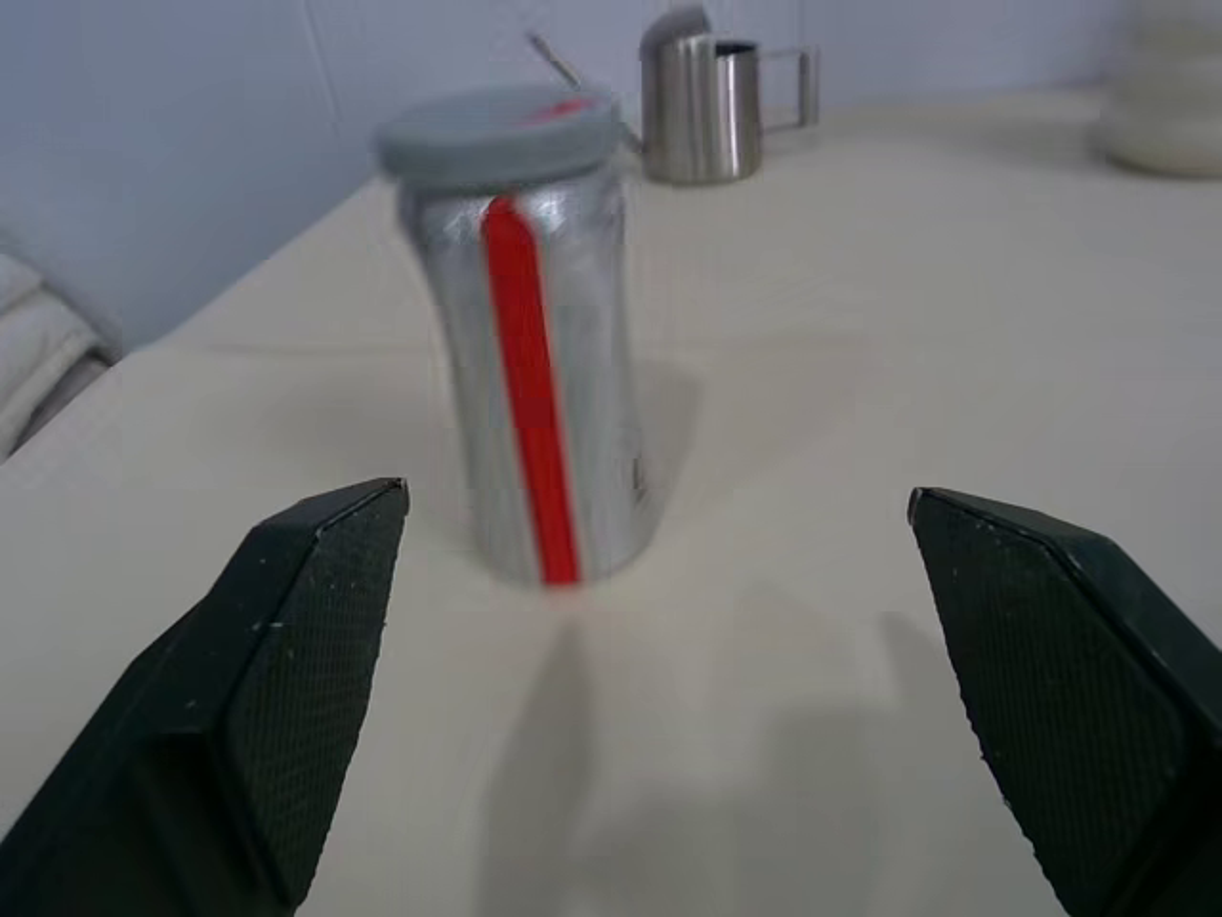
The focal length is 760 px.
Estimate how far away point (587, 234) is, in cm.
15.7
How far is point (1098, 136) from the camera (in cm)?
45.4
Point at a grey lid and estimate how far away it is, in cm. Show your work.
Position in the image: (516, 134)
Opposite edges: (379, 152), (620, 122)
Span in the image = √((620 - 379)² + (152 - 122)²) = 243 px
True span ≈ 5.0 cm
Depth = focal length × true span / span in the image = 760 × 5.0 / 243 = 15.6 cm
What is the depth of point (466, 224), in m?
0.15
